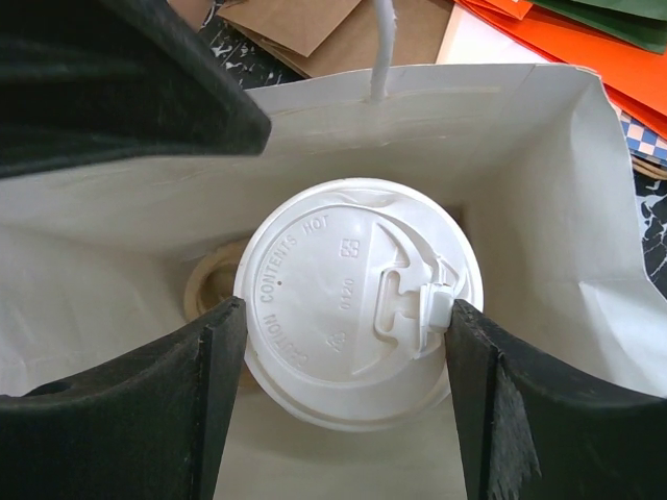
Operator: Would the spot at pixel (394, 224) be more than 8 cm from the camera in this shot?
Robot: Yes.
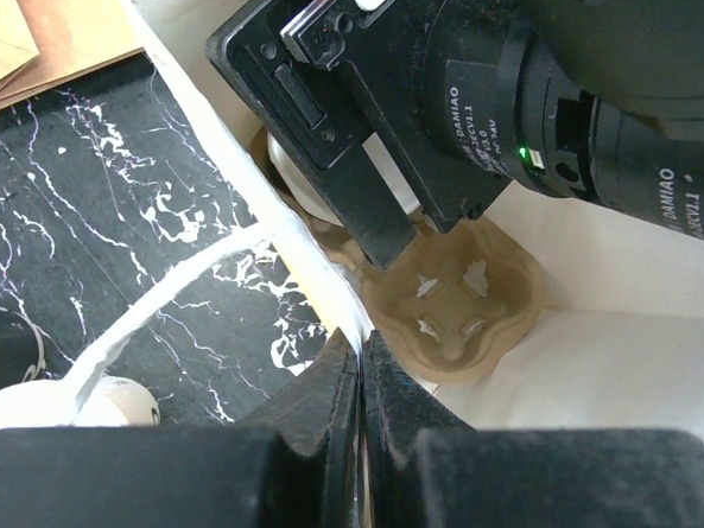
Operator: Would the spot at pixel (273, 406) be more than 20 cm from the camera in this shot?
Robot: No.
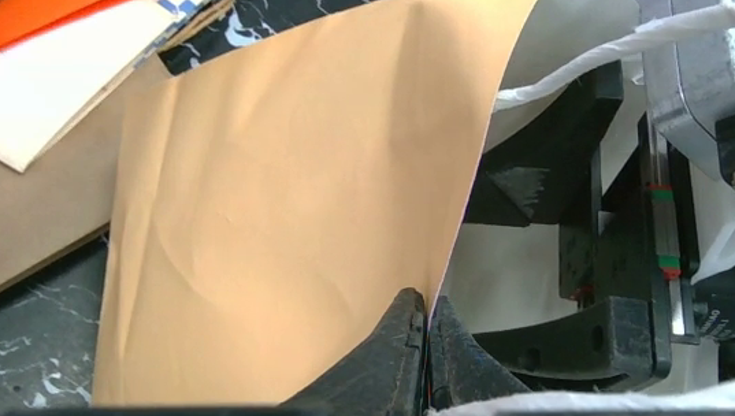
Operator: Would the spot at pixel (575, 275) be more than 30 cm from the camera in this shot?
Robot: No.
